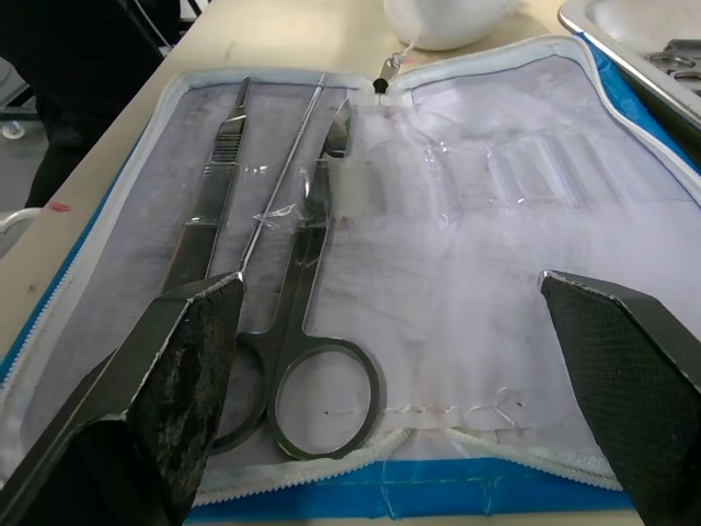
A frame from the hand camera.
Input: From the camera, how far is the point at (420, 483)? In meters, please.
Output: 0.077 m or so.
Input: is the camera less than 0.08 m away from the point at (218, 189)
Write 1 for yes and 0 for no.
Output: 0
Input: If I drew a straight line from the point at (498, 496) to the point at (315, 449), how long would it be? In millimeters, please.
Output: It's about 34 mm.
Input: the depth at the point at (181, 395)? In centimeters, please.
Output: Approximately 6.6 cm.
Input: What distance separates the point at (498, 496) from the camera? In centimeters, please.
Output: 7.5 cm.
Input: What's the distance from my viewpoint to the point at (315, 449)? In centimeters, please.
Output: Its depth is about 8.0 cm.
